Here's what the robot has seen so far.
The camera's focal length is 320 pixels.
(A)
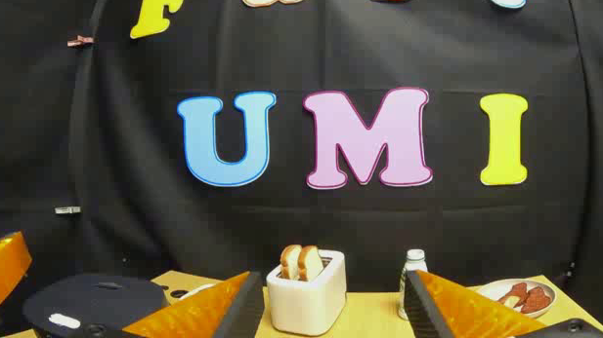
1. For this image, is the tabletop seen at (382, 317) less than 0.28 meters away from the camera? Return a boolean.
false
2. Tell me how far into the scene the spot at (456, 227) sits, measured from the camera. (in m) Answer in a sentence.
The spot at (456, 227) sits 0.835 meters from the camera.
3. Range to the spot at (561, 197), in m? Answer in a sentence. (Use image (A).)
Relative to the camera, the spot at (561, 197) sits at a depth of 0.765 meters.
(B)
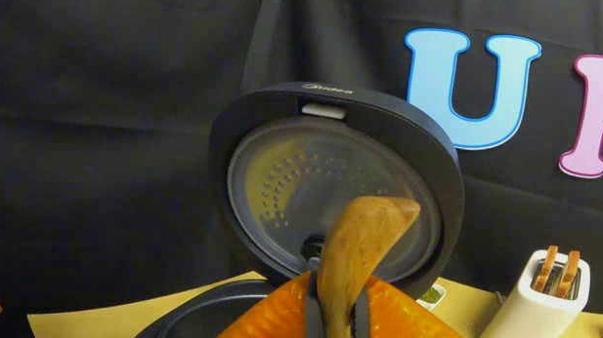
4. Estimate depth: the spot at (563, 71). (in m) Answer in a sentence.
In camera coordinates, the spot at (563, 71) has a depth of 0.481 meters.
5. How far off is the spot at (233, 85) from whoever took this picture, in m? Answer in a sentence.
The camera is separated from the spot at (233, 85) by 0.955 meters.
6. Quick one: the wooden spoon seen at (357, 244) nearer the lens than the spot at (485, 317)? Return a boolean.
true
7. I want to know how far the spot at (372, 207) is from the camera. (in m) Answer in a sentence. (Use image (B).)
From the lens, the spot at (372, 207) is about 0.111 meters away.
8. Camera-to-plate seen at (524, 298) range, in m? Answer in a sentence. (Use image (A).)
The plate seen at (524, 298) has a depth from the camera of 0.546 meters.
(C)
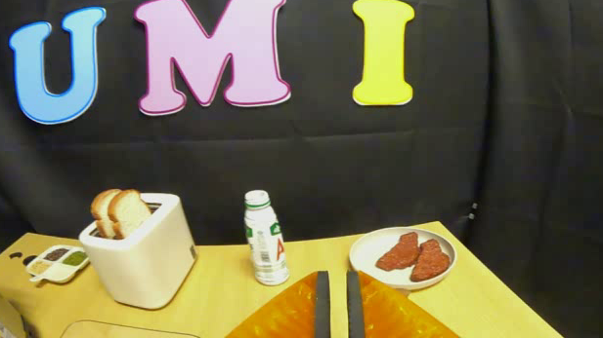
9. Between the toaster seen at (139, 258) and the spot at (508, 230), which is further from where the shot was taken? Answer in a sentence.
Depth comparison of the spot at (508, 230) and the toaster seen at (139, 258): the farther is the spot at (508, 230).
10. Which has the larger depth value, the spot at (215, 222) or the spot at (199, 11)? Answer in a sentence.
Between the spot at (215, 222) and the spot at (199, 11), the object deeper in the scene is the spot at (215, 222).
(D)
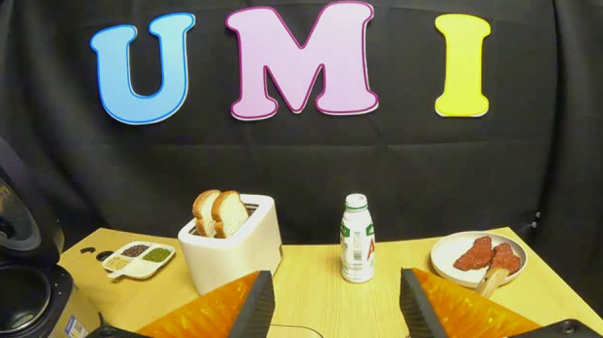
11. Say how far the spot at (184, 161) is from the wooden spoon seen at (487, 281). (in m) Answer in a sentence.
Measured point to point, the spot at (184, 161) and the wooden spoon seen at (487, 281) are 0.750 meters apart.
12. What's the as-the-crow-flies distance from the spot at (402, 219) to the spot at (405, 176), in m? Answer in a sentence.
Going straight from the spot at (402, 219) to the spot at (405, 176) covers 0.142 meters.
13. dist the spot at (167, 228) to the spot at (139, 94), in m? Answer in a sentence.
A straight line from the spot at (167, 228) to the spot at (139, 94) would be 0.445 meters long.
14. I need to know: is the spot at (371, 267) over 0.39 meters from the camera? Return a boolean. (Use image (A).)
true
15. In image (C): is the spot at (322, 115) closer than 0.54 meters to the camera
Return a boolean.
false
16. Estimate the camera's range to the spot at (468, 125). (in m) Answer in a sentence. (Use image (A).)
The spot at (468, 125) appears at a camera distance of 0.822 meters.
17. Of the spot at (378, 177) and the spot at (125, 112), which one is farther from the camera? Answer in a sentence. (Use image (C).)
Comparing how far the spot at (125, 112) and the spot at (378, 177) are from the camera, the farther is the spot at (378, 177).
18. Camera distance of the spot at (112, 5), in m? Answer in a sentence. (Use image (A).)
The depth of the spot at (112, 5) is 0.968 meters.
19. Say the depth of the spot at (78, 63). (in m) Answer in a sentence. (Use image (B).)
Relative to the camera, the spot at (78, 63) sits at a depth of 0.681 meters.
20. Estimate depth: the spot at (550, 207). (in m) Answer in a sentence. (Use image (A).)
The spot at (550, 207) appears at a camera distance of 0.773 meters.
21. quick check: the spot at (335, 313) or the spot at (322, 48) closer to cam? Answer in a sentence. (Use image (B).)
Depth-wise, of the spot at (335, 313) and the spot at (322, 48), the nearer is the spot at (335, 313).
